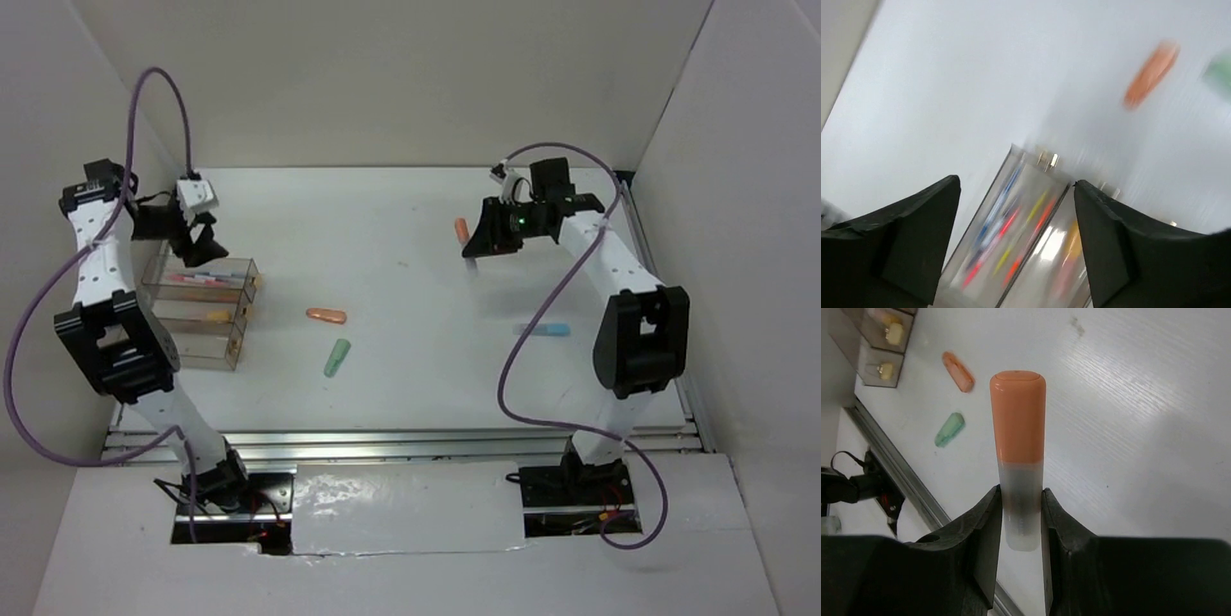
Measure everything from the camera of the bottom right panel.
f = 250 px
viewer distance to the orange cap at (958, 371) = 15.8in.
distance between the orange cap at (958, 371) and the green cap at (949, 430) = 3.9in.
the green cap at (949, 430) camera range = 17.0in.
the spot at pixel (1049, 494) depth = 5.1in.
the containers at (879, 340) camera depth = 18.0in.
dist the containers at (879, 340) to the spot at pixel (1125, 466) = 19.0in.
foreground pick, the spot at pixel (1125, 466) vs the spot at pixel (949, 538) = The spot at pixel (949, 538).
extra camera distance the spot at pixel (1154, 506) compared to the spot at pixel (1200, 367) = 1.4in.
